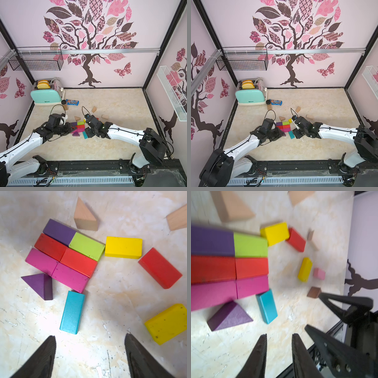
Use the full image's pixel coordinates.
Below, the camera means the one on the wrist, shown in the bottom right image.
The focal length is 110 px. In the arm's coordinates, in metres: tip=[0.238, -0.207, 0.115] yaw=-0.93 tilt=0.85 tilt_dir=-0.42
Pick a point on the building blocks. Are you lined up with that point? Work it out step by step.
Building blocks: pixel (224, 264)
Going straight down, the gripper lands at: (240, 315)
Gap right in the picture ≈ -0.014 m
Gap up in the picture ≈ 0.067 m
Picture right, in the arm's axes = (cos(yaw), sin(yaw)) = (cos(-0.93), sin(-0.93)) = (0.598, -0.802)
Picture up, in the arm's axes = (-sin(yaw), cos(yaw)) = (0.802, 0.598)
Move = gap right × picture right + gap up × picture up = -0.014 × (0.598, -0.802) + 0.067 × (0.802, 0.598) = (0.045, 0.051) m
New position = tip + move = (0.238, -0.207) + (0.045, 0.051) = (0.283, -0.156) m
Distance to move = √(0.045² + 0.051²) = 0.068 m
Lined up (within 0.02 m)? 0.068 ≥ 0.02, so no
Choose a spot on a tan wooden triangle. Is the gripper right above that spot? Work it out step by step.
Tan wooden triangle: pixel (233, 207)
Going straight down, the gripper lands at: (240, 315)
Gap right in the picture ≈ -0.007 m
Gap up in the picture ≈ 0.131 m
Picture right, in the arm's axes = (cos(yaw), sin(yaw)) = (cos(-0.93), sin(-0.93)) = (0.598, -0.802)
Picture up, in the arm's axes = (-sin(yaw), cos(yaw)) = (0.802, 0.598)
Move = gap right × picture right + gap up × picture up = -0.007 × (0.598, -0.802) + 0.131 × (0.802, 0.598) = (0.101, 0.084) m
New position = tip + move = (0.238, -0.207) + (0.101, 0.084) = (0.339, -0.123) m
Distance to move = √(0.101² + 0.084²) = 0.131 m
Lined up (within 0.02 m)? 0.131 ≥ 0.02, so no
